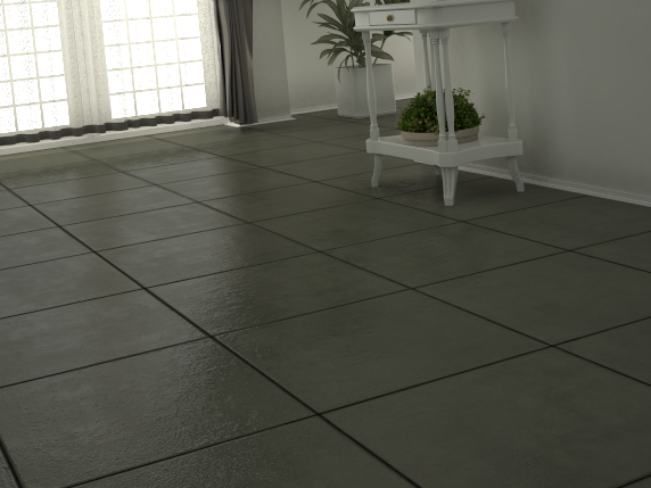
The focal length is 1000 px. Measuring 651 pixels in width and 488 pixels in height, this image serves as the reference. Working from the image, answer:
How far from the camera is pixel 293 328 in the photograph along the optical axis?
106 inches

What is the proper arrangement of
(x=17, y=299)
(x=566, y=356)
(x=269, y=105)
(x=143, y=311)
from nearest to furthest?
(x=566, y=356) → (x=143, y=311) → (x=17, y=299) → (x=269, y=105)

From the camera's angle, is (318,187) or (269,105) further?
(269,105)

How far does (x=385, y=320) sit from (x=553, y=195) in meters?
1.57

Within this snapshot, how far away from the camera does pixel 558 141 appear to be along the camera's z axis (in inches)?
161

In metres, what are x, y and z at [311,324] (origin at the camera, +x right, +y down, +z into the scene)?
(-0.04, 0.21, 2.70)

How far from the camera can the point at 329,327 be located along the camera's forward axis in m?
2.67

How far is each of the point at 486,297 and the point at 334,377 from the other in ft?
2.13

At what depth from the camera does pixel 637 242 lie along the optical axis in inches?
126

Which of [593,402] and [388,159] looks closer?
[593,402]

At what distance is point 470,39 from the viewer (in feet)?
14.7

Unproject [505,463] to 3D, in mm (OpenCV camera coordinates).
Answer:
(320, 384, 1863)

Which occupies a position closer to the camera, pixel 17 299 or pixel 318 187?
pixel 17 299

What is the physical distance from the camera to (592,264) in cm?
302

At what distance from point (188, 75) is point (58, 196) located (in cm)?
209

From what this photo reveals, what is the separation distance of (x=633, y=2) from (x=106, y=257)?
211 cm

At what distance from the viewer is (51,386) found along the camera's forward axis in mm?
2431

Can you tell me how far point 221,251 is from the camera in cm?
356

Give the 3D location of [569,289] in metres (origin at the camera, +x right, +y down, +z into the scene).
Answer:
(0.67, 0.12, 2.81)

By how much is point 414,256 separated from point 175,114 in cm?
397

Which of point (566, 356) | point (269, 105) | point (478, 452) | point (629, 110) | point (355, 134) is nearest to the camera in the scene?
point (478, 452)

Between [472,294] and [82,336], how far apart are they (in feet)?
3.51

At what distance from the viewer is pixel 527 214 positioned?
3724 mm
